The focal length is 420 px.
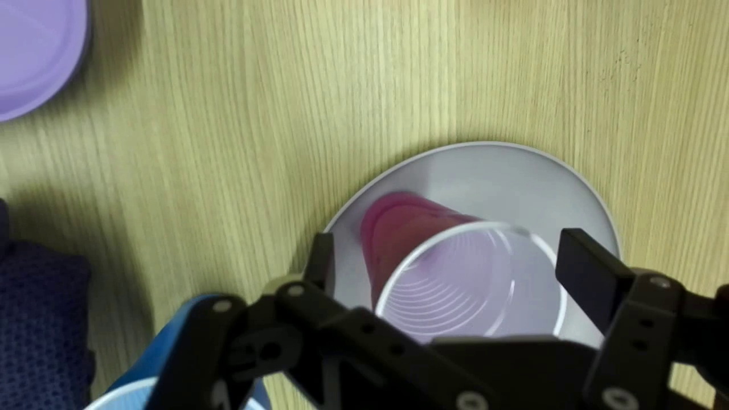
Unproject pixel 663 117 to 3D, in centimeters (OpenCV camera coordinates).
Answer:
(23.1, -6.5, 32.6)

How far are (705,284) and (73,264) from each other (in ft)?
1.609

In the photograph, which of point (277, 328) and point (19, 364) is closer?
point (277, 328)

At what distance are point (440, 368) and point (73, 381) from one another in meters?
0.238

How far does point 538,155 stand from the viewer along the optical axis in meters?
0.297

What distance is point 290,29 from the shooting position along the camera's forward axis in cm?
25.4

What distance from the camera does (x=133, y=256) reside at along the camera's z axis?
10.47 inches

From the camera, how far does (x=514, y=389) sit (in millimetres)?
80

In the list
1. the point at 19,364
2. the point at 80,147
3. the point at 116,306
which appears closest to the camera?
the point at 19,364

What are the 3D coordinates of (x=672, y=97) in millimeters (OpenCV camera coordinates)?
(236, -80, 323)

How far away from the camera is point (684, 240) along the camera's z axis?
35.6 centimetres

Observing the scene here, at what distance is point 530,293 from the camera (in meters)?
0.209

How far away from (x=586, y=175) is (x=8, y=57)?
1.251 feet

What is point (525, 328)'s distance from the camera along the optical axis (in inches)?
8.39

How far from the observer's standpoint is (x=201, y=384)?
7.9cm

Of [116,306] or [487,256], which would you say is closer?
[487,256]

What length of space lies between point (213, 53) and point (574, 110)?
0.834 ft

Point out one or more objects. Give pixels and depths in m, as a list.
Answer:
- pink cup (459, 274): 0.266 m
